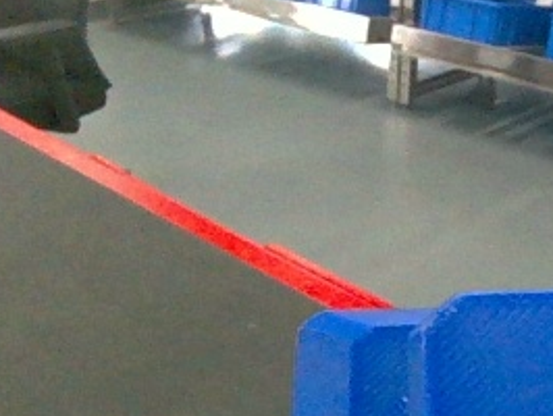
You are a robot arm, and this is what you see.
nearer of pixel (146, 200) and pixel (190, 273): Pixel (190, 273)
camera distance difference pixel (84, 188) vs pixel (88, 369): 26.5 centimetres
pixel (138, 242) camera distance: 71.1 centimetres
